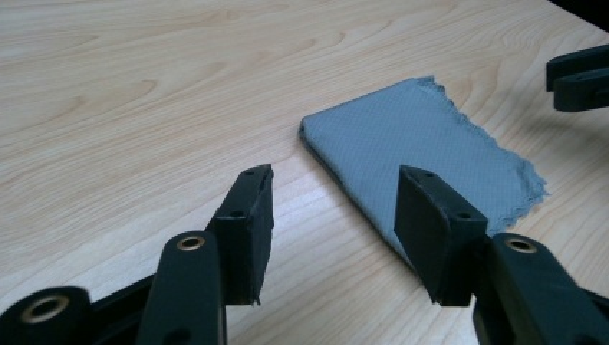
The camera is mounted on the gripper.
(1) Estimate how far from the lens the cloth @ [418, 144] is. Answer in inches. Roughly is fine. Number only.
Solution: 8
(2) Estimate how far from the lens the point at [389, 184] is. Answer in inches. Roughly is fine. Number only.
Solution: 7
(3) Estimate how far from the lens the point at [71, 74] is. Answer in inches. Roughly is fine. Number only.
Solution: 8
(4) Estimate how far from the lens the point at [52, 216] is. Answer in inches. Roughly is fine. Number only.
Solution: 6
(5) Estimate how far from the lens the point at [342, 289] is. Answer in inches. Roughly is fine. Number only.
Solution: 6
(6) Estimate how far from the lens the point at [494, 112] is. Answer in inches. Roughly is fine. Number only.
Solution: 10
